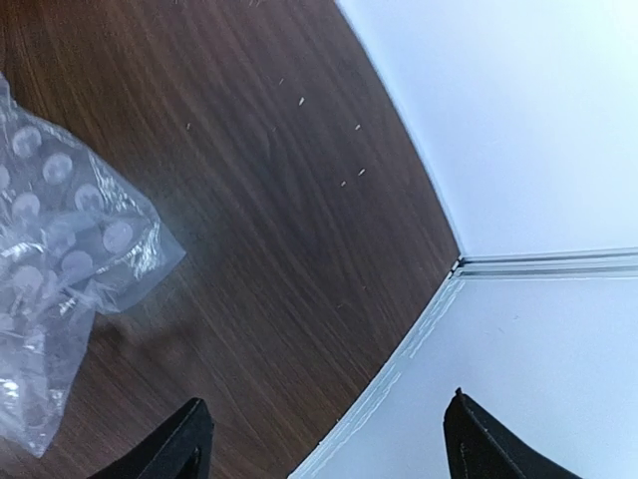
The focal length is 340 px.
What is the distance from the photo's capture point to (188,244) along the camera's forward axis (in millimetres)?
275

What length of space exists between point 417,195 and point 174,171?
13.12 inches

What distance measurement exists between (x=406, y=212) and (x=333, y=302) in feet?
0.566

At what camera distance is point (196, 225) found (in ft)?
0.920

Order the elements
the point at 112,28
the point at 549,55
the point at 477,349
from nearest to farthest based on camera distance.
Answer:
the point at 112,28
the point at 549,55
the point at 477,349

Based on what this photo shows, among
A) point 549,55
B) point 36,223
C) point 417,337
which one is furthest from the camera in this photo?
point 417,337

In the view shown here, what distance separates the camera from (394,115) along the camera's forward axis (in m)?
0.458

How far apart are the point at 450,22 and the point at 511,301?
1.361 feet

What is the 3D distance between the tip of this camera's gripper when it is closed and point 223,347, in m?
0.219

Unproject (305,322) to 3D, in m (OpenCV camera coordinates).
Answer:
(-0.019, 0.088, 0.342)

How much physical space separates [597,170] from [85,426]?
2.062 feet

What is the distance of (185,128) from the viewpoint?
10.92 inches

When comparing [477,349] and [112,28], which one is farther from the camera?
[477,349]

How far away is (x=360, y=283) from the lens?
39.3 cm

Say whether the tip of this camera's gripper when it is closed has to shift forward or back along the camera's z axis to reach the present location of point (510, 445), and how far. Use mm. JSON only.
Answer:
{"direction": "back", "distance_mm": 34}

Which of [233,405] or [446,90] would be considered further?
[446,90]

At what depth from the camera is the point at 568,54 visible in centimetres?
29.0

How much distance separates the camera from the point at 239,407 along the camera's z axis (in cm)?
28.9

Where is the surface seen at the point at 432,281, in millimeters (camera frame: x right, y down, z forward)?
(161, 66, 484)

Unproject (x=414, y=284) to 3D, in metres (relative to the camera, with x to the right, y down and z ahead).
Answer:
(0.125, 0.066, 0.456)

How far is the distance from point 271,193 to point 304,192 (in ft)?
0.130

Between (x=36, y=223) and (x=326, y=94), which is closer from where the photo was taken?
(x=36, y=223)

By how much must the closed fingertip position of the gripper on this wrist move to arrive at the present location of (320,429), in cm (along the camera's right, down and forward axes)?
(-0.6, 16.4, 25.1)

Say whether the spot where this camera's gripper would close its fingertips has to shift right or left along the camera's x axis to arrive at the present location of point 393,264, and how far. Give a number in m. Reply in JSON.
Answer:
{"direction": "right", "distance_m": 0.088}

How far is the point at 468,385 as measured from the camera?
37.7cm

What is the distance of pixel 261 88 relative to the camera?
1.078 ft

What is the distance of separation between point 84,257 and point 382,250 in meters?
0.329
